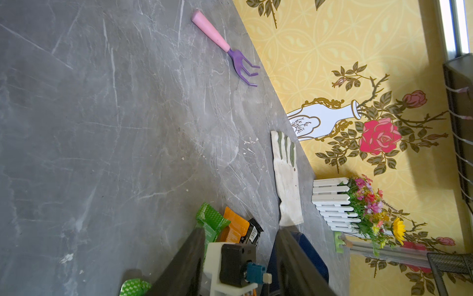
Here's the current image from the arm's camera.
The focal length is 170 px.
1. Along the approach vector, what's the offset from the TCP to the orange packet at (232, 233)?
13.6 cm.
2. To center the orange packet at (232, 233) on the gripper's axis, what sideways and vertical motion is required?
Left by 0.9 cm; down by 18.3 cm.
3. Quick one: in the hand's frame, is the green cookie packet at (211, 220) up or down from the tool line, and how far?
Down by 14.3 cm.
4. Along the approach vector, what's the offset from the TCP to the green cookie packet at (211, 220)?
12.9 cm.
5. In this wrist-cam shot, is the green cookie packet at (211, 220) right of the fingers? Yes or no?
No.
